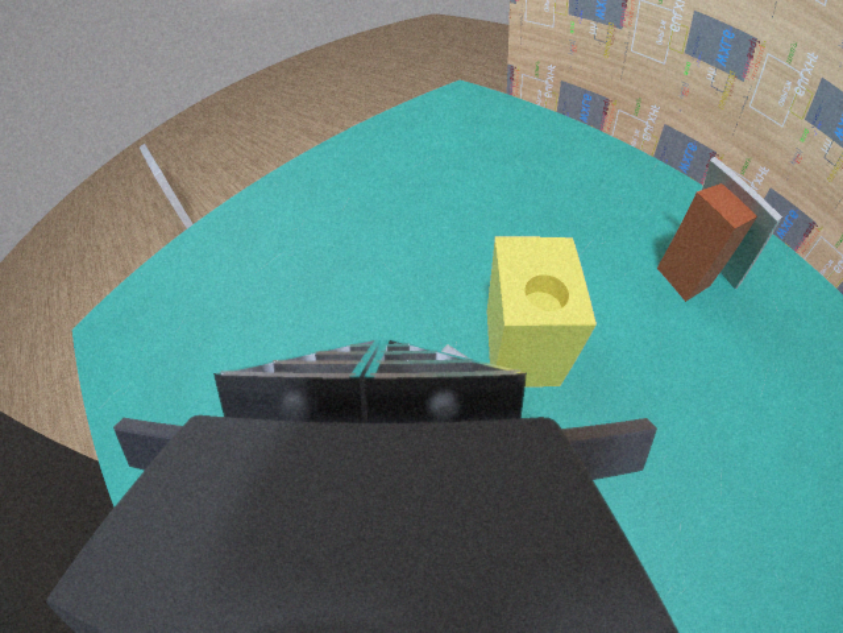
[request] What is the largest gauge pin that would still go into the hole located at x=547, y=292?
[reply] 2.4 centimeters
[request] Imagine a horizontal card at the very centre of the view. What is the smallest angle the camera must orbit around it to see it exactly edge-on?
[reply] 56°
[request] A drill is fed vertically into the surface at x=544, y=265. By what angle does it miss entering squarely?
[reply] 0°
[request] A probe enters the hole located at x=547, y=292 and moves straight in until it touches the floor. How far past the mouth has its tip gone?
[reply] 1.5 centimeters
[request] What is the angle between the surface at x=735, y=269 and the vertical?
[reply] 17°
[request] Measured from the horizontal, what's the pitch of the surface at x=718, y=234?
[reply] 90°
